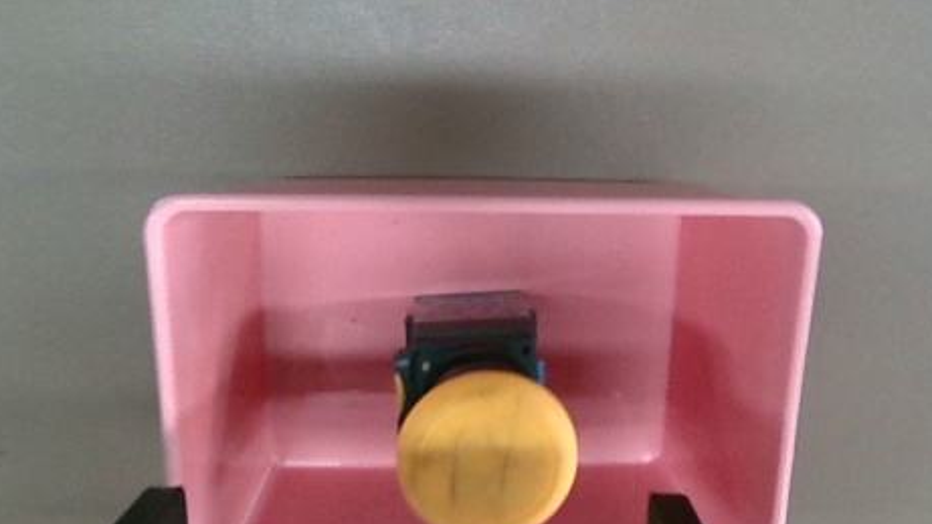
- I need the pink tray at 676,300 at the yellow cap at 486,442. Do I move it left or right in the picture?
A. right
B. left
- B.
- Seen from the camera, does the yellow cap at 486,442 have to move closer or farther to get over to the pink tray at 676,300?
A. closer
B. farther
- B.
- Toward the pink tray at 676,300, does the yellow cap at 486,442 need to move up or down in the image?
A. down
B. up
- B.
